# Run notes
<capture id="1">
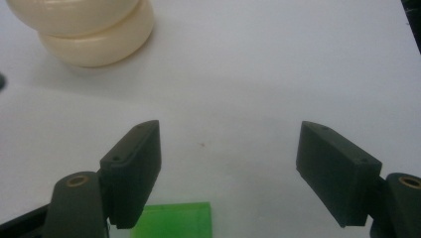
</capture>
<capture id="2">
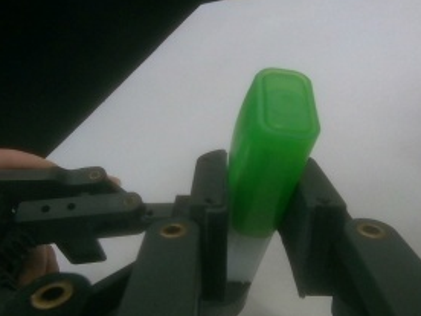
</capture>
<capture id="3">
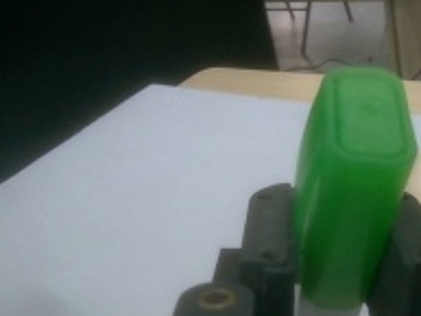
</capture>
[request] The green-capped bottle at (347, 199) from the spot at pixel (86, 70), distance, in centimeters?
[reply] 97 centimetres
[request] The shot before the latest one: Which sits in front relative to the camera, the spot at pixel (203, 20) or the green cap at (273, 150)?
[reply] the green cap at (273, 150)
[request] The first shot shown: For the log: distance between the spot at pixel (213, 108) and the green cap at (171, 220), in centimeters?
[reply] 8 centimetres
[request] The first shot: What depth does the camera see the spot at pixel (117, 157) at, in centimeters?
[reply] 7 centimetres
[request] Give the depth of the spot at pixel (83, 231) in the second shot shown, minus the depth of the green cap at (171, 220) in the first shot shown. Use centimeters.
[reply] 2 centimetres
